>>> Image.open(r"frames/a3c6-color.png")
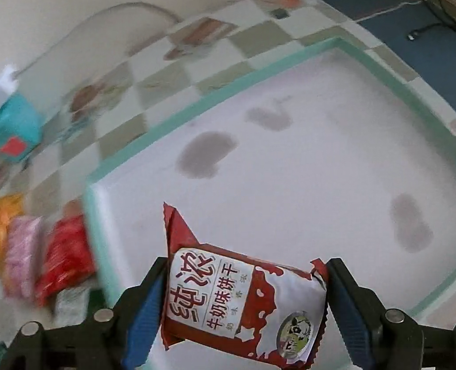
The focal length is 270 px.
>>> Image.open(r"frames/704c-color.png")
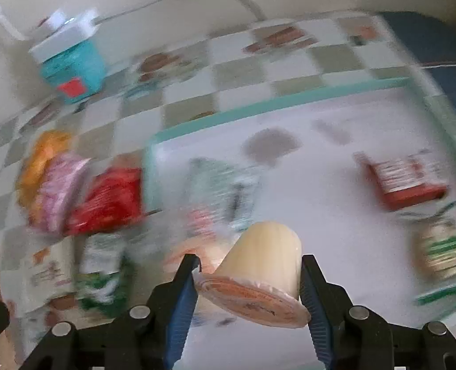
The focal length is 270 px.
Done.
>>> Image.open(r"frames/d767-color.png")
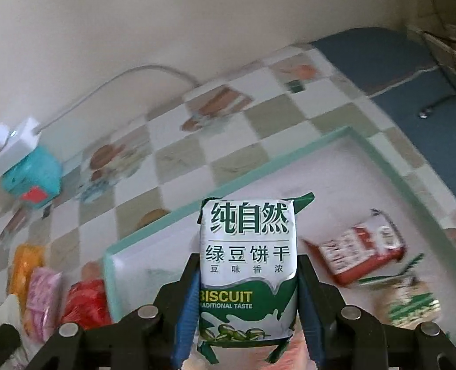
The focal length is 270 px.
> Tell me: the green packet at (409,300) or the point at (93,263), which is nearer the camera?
Looks like the green packet at (409,300).
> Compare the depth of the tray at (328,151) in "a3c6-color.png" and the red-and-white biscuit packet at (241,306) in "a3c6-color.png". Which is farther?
The tray lies farther out.
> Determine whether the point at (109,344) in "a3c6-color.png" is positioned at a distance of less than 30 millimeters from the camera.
No.
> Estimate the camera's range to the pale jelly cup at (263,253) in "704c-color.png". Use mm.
104 millimeters or so.
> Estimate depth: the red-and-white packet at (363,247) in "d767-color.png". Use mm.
It's about 192 millimeters away.
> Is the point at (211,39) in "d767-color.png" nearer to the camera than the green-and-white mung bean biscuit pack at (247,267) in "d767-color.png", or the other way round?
Looks like the green-and-white mung bean biscuit pack at (247,267) in "d767-color.png".
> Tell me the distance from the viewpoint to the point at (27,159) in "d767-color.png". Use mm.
326 millimeters.
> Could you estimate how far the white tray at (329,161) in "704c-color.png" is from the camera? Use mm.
It's 241 millimeters away.
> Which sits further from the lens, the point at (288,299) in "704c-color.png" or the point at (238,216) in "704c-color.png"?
The more distant is the point at (238,216) in "704c-color.png".
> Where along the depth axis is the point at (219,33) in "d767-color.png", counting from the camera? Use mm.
Around 363 millimeters.
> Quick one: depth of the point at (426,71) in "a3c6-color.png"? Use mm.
It's roughly 223 millimeters from the lens.
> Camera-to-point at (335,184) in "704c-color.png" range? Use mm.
Its depth is about 229 millimeters.
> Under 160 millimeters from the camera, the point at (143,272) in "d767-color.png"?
No.
